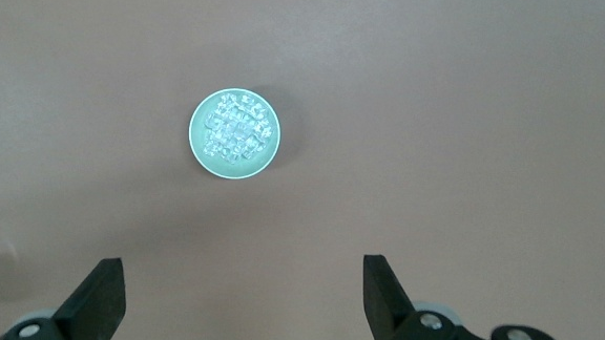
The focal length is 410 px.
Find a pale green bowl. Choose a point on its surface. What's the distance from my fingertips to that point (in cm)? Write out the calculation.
Where the fingertips would meet: pixel (244, 263), depth ~ 16.4 cm
Pale green bowl: pixel (244, 169), depth ~ 61.8 cm
Ahead = object depth - fingertip depth = 61.8 - 16.4 = 45.4 cm
Right of the fingertips ~ -3.1 cm
Down from the fingertips ~ 2.1 cm
Straight-line distance = sqrt(ahead**2 + right**2 + down**2) = sqrt(45.4**2 + (-3.1)**2 + 2.1**2) = 45.6 cm
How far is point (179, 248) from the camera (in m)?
0.669
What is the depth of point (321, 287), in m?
0.672
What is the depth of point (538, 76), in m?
0.644
